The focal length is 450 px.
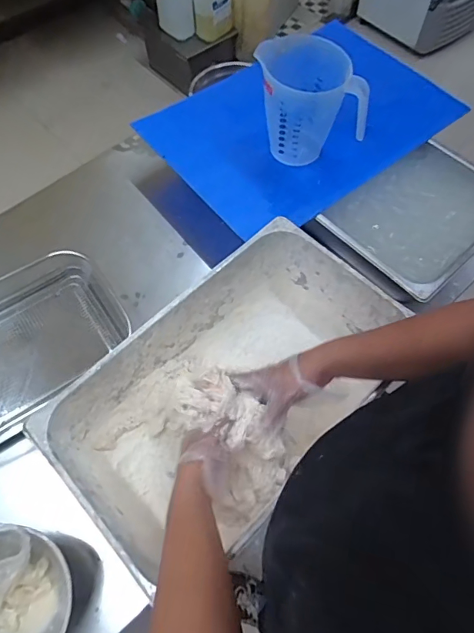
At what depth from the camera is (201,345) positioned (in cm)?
80.3

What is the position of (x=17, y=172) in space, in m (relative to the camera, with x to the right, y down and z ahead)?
(-1.154, -0.758, 2.340)

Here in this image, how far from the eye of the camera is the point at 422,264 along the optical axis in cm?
79.8

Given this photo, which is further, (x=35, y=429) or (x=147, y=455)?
(x=147, y=455)

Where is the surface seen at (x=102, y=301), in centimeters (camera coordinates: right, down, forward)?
(-25.8, -2.9, 85.8)

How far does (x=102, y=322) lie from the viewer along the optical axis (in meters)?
0.84

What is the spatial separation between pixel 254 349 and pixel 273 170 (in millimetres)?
369

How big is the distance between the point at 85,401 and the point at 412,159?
77.0 centimetres

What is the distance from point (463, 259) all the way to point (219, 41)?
77.68 inches

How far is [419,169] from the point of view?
0.89 metres

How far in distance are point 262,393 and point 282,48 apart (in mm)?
599

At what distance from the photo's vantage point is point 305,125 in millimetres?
827

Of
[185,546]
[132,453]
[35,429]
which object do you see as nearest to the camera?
[185,546]

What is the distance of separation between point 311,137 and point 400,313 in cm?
39.3

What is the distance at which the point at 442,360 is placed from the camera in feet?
1.82

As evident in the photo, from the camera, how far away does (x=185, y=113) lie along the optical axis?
0.93m

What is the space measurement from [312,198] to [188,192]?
26.2 cm

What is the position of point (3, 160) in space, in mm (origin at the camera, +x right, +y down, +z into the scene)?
(-1205, -804, 2301)

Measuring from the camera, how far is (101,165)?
1019 millimetres

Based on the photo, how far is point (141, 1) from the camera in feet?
7.72

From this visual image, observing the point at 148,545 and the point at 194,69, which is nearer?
the point at 148,545

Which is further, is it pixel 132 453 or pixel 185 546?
pixel 132 453

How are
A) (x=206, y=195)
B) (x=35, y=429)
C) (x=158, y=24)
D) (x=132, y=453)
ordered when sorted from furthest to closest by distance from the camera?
1. (x=158, y=24)
2. (x=206, y=195)
3. (x=132, y=453)
4. (x=35, y=429)
